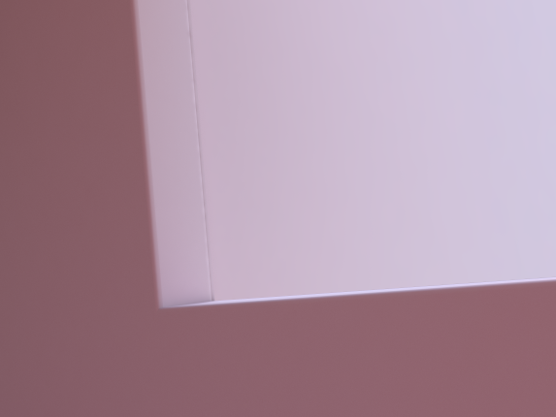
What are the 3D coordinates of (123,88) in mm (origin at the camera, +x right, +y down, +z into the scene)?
(-527, -407, 2967)

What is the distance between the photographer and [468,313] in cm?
197

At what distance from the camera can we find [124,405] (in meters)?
2.98

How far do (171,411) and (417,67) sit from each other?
2147mm

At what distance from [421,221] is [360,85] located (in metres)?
0.70

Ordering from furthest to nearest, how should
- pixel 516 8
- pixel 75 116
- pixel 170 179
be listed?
pixel 516 8 → pixel 75 116 → pixel 170 179

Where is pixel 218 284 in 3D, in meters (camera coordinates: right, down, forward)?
(-0.22, 0.28, 3.13)

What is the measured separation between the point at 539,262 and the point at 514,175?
0.51 meters

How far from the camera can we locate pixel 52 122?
10.9ft

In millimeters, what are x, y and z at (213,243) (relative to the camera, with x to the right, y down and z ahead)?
(-234, 130, 3134)

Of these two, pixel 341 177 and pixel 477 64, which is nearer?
pixel 341 177

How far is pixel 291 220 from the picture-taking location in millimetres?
3427

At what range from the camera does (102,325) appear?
10.1ft

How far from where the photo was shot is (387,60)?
3.98 metres

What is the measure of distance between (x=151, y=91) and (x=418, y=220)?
62.4 inches

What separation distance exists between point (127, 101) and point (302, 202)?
0.87 m

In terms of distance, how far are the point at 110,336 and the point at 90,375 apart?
211 millimetres

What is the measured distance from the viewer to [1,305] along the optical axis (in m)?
3.64

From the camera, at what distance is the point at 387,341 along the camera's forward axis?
214 cm

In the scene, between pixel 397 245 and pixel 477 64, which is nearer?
pixel 397 245

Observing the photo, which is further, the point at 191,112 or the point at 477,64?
the point at 477,64

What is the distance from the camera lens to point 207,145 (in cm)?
317

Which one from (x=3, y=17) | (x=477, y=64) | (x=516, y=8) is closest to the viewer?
(x=3, y=17)
